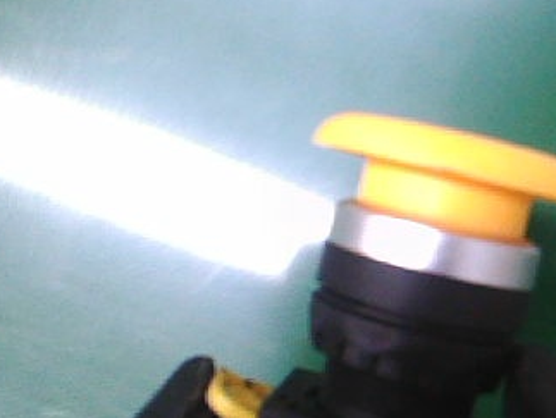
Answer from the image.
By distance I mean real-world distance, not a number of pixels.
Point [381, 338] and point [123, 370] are 96 mm apart.
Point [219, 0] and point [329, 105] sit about 33 mm from each other.
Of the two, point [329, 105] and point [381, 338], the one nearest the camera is point [381, 338].
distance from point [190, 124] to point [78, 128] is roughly 24 mm
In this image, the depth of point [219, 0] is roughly 185 mm.
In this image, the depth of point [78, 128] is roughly 187 mm.
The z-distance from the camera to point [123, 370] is 182 mm.
